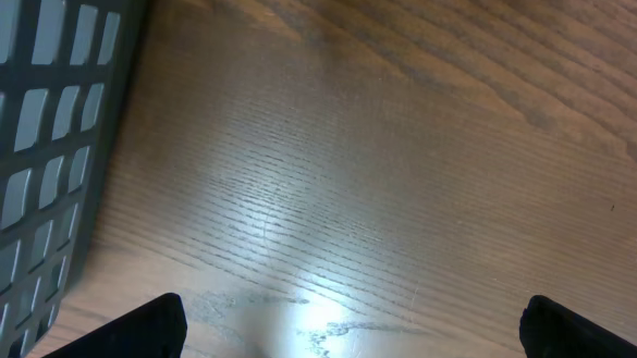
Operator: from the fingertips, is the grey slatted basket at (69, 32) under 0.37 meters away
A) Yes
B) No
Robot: A) Yes
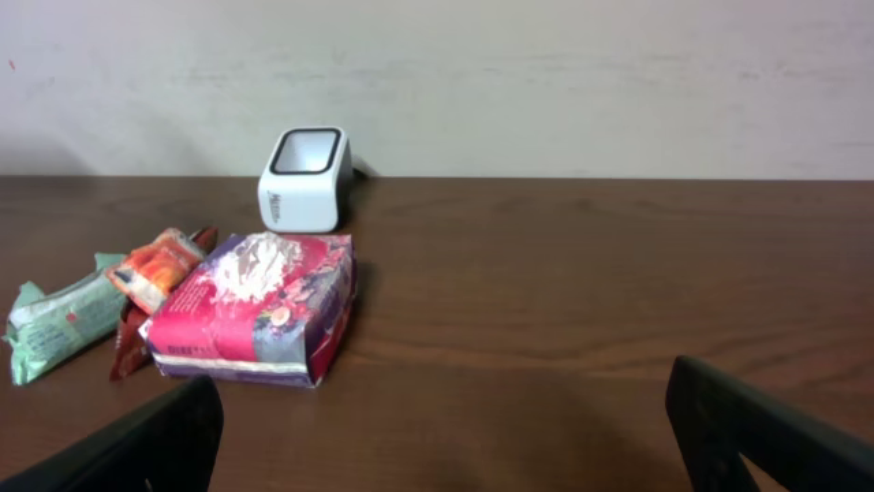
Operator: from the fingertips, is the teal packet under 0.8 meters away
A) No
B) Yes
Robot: B) Yes
